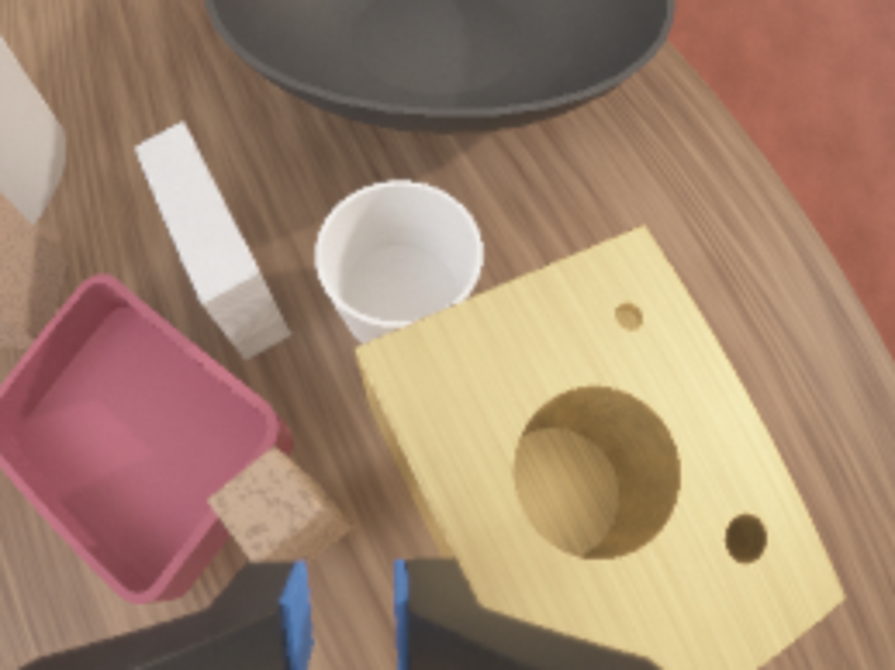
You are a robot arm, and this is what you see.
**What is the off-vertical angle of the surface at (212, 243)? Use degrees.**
90°

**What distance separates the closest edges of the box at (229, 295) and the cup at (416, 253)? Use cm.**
1.5 centimetres

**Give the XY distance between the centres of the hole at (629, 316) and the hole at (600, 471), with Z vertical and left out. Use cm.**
3.9 centimetres

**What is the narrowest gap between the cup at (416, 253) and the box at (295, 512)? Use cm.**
4.3 centimetres

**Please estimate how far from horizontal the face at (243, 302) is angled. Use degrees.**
89°

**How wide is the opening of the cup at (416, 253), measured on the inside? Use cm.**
4.5 centimetres

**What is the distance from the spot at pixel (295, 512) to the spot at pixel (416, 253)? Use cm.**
11.1 centimetres

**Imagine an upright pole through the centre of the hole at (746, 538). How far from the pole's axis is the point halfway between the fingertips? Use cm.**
9.1 centimetres

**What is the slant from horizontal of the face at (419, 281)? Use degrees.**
0°

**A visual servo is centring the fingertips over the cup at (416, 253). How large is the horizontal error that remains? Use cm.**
9.4 centimetres

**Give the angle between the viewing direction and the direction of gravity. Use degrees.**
21°

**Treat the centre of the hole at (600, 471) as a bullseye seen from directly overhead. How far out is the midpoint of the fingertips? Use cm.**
6.0 centimetres

